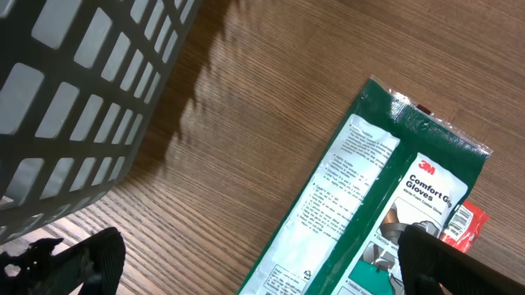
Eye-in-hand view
fingertips → the red packet	254 mm
